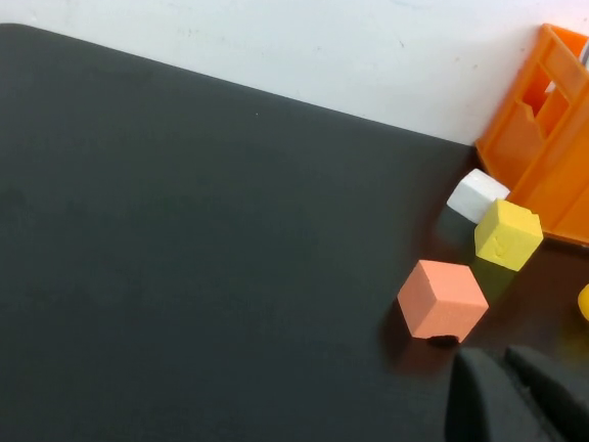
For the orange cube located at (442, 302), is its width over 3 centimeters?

yes

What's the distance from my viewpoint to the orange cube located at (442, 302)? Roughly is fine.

The orange cube located at (442, 302) sits about 38 centimeters away.

